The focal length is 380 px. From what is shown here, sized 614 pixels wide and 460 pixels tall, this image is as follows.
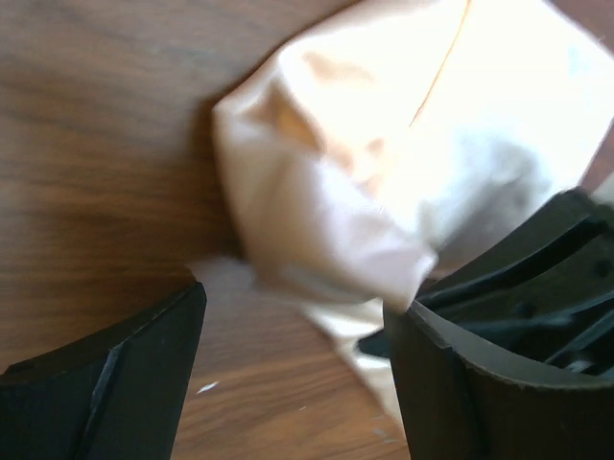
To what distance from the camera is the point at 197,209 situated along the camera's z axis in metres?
0.14

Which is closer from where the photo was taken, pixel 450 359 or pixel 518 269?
pixel 450 359

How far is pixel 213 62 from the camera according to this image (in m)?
0.12

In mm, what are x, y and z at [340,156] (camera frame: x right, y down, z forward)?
(12, -33, 162)

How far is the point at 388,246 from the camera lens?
0.12m

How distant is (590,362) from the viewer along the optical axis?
0.545 ft

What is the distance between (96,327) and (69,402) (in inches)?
3.22

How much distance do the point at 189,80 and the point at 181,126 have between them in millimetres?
15

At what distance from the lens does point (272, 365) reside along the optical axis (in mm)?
192

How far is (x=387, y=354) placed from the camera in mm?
190

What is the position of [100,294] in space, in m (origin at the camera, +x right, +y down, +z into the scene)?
(-0.077, 0.022, 0.133)

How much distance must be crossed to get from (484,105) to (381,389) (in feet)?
0.61

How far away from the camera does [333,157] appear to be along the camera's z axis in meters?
0.16

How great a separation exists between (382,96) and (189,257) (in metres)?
0.11

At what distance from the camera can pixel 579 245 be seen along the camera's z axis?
6.43 inches

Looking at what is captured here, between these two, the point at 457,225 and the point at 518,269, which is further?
the point at 457,225

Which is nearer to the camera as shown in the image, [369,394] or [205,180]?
[205,180]

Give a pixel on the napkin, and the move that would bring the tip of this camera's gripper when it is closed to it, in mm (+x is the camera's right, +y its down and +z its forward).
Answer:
(383, 144), offset (40, -65, 24)
